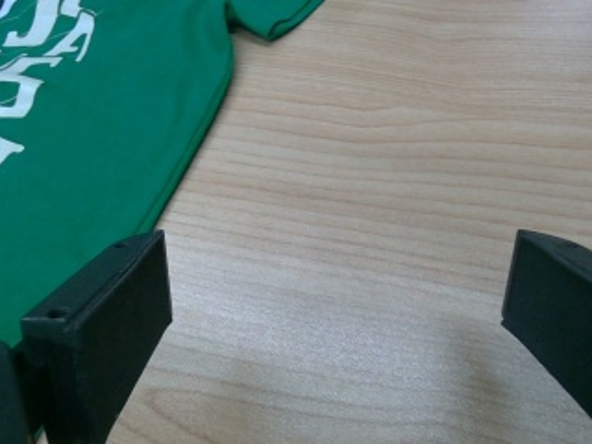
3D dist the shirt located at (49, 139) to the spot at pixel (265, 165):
10.4 cm
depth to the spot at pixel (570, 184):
14.0 cm
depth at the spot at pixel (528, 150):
15.0 cm
